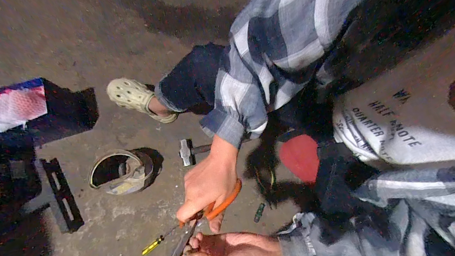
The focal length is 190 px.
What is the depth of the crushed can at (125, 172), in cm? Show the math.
Edges: (90, 172), (153, 172)
Actual size parallel to the image plane ≈ 22.4 cm
Size in the image = 153 − 90 = 63 px
Depth = focal length × actual size / size in the image = 190 × 22.4 / 63 = 67.6 cm
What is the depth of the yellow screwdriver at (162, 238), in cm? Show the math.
Edges: (141, 255), (177, 225)
Actual size parallel to the image plane ≈ 17.0 cm
Size in the image = √((177 − 141)² + (255 − 225)²) = 47 px
Depth = focal length × actual size / size in the image = 190 × 17.0 / 47 = 68.7 cm
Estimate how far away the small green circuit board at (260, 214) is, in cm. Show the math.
Edges: (263, 203), (255, 222)
Actual size parallel to the image plane ≈ 8.4 cm
Size in the image = √((263 − 255)² + (222 − 203)²) = 21 px
Depth = focal length × actual size / size in the image = 190 × 8.4 / 21 = 76.0 cm
